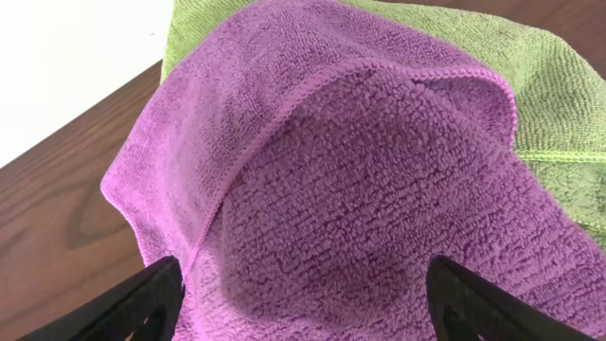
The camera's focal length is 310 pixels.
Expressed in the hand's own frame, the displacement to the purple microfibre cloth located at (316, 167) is 6 millimetres to the right, 27 millimetres up and 27 millimetres forward.
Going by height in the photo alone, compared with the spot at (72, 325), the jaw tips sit higher.
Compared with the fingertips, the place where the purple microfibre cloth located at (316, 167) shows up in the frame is higher.
